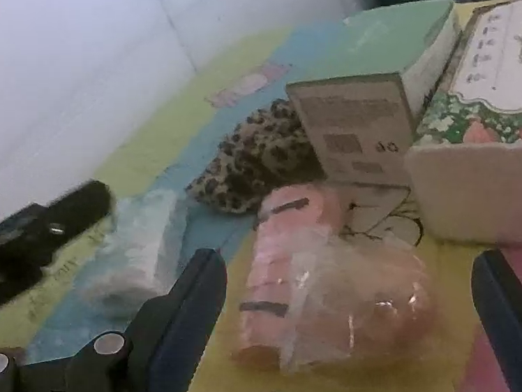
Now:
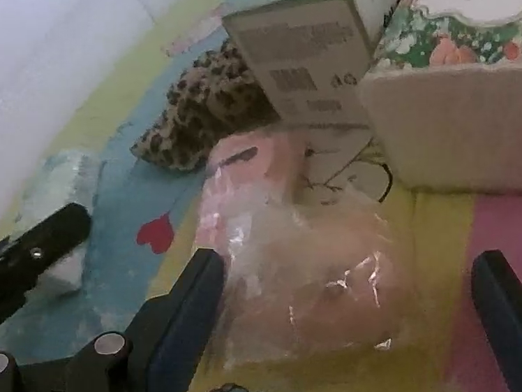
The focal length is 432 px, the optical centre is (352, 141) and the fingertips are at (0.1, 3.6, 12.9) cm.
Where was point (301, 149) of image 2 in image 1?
[346, 203]
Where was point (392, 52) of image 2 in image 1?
[434, 129]
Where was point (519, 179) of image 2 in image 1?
out of view
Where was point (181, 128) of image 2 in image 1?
[236, 176]
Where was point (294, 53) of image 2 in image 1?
[347, 121]
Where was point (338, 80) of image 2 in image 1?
[382, 147]
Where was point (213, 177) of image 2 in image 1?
[267, 221]
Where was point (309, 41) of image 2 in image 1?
[361, 113]
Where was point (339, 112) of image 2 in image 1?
[380, 174]
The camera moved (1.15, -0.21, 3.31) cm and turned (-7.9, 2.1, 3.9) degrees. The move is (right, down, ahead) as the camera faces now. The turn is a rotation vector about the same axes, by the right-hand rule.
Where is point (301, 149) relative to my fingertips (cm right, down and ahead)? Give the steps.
Match in image 1: (346, 203)
Lens distortion: small
Without the rotation = (346, 203) rotated by (7.9, -2.1, -3.9) degrees = (332, 144)
Disparity in x = 332 - 301 = 31 px
Pixels from centre = 332 - 352 = -20 px
Depth = (focal length * move right - pixels from centre * move ahead) / disparity = (432 * 1.15 - (-20) * 3.31) / 31 = (496.8 - (-66.2)) / 31 = 563 / 31 = 18.2 cm
Right of the camera = (x - centre x) * depth / focal length = (301 - 352) * 18.2 / 432 = -2.1 cm
Down from the camera = (y - centre y) * depth / focal length = (149 - 141) * 18.2 / 432 = 0.3 cm
Offset = (right, down, depth) - fingertips = (-2.1, 0.3, 18.2) - (0.1, 3.6, 12.9) = (-2.2, -3.3, 5.3) cm
Would the fingertips close on that exact spot? no
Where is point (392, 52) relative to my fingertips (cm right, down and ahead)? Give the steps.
Match in image 1: (434, 129)
Lens distortion: small
Without the rotation = (434, 129) rotated by (7.9, -2.1, -3.9) degrees = (416, 64)
Disparity in x = 416 - 392 = 24 px
Pixels from centre = 416 - 352 = 64 px
Depth = (focal length * move right - pixels from centre * move ahead) / disparity = (432 * 1.15 - 64 * 3.31) / 24 = (496.8 - 211.84) / 24 = 284.96 / 24 = 11.9 cm
Right of the camera = (x - centre x) * depth / focal length = (392 - 352) * 11.9 / 432 = 1.1 cm
Down from the camera = (y - centre y) * depth / focal length = (52 - 141) * 11.9 / 432 = -2.5 cm
Offset = (right, down, depth) - fingertips = (1.1, -2.5, 11.9) - (0.1, 3.6, 12.9) = (1.0, -6.1, -1.0) cm
Would the fingertips close on that exact spot? no
